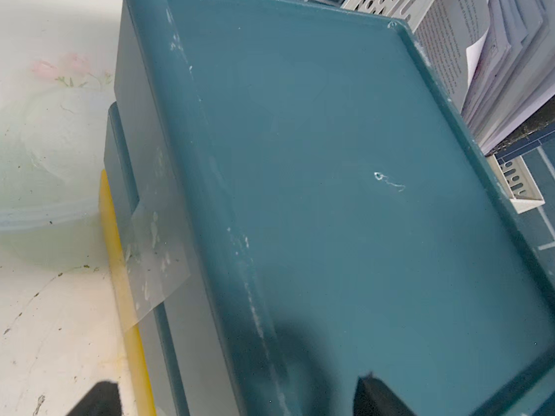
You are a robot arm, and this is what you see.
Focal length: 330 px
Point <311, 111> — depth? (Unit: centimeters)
15.5
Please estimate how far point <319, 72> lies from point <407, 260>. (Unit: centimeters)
9.3
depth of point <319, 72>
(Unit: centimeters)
16.8
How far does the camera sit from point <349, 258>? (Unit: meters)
0.133
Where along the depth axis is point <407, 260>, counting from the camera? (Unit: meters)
0.148
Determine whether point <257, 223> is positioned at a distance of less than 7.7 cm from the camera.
No.
